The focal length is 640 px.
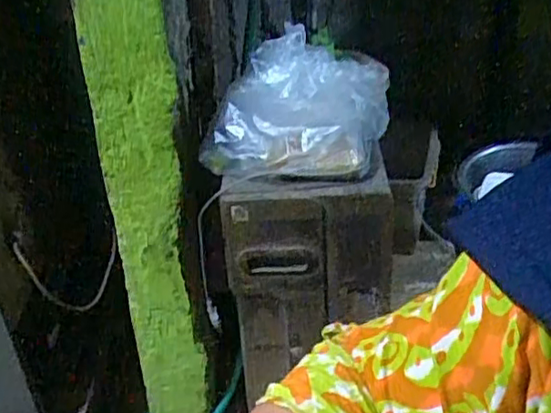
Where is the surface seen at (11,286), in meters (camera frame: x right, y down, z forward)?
(-0.439, 0.132, 1.076)

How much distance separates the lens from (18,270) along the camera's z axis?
3.471 ft

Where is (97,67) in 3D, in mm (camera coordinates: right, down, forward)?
(-226, -177, 822)

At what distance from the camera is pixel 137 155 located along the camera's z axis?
0.918m

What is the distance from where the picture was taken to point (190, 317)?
1087mm

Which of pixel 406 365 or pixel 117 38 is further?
pixel 117 38

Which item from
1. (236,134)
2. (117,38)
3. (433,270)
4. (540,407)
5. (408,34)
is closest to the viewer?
(540,407)

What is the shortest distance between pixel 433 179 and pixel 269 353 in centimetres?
68.6

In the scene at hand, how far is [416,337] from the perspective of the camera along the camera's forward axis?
34.9 cm

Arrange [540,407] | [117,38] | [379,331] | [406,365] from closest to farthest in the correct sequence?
[540,407], [406,365], [379,331], [117,38]

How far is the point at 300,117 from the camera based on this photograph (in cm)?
84.3

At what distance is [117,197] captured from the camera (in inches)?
37.85

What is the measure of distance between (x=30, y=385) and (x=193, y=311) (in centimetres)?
37.6

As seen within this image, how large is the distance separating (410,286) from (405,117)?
562 mm

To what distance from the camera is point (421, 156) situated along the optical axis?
4.587 ft

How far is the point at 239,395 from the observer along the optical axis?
1.210 metres

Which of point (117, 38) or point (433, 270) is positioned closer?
point (117, 38)

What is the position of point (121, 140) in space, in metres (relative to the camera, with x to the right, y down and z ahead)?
(-0.214, -0.092, 0.899)

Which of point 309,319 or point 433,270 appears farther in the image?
point 433,270

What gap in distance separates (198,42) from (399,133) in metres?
0.434

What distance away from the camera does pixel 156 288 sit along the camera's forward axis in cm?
104.0

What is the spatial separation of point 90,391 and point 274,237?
23.94 inches

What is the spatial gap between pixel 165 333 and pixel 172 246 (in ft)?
0.621
